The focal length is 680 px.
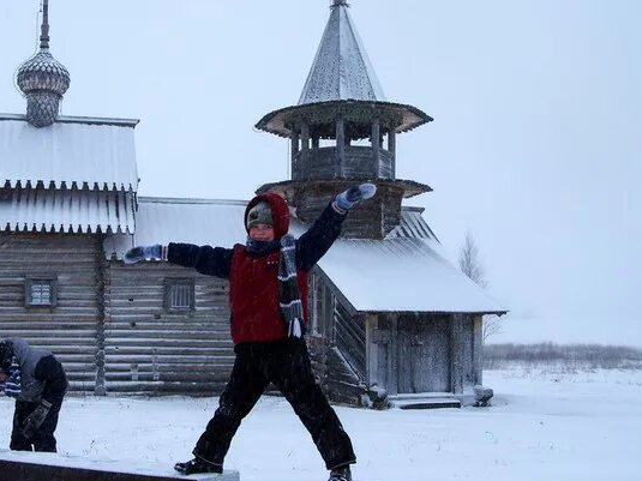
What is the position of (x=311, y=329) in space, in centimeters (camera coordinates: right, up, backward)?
(-28, -234, -1827)

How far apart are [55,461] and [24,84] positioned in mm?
16622

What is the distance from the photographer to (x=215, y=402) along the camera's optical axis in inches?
654

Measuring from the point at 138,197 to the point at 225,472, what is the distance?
15.7 metres

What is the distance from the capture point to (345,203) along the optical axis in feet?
15.1

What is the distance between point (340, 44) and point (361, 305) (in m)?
8.26

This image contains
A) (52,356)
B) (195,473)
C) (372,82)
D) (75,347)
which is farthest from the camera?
(372,82)

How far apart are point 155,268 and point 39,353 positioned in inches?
448

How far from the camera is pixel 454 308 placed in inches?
679

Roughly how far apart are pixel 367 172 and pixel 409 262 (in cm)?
271

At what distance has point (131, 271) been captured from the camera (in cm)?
1771

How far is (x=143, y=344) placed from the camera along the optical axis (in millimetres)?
17641

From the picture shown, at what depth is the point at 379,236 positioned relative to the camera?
1993 cm

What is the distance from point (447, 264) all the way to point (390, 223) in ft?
6.45

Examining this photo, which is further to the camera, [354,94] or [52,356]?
[354,94]

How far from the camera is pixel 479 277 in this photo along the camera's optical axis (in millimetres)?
60077

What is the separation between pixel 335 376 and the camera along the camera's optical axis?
17513 mm

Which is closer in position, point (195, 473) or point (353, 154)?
point (195, 473)

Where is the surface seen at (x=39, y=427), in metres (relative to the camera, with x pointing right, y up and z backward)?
(-2.85, -1.91, -6.59)

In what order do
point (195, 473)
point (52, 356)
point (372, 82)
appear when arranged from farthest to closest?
point (372, 82)
point (52, 356)
point (195, 473)

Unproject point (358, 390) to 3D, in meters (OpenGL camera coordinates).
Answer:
(0.85, -3.60, -16.79)

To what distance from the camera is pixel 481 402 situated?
17.5 m

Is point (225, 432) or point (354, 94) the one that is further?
point (354, 94)
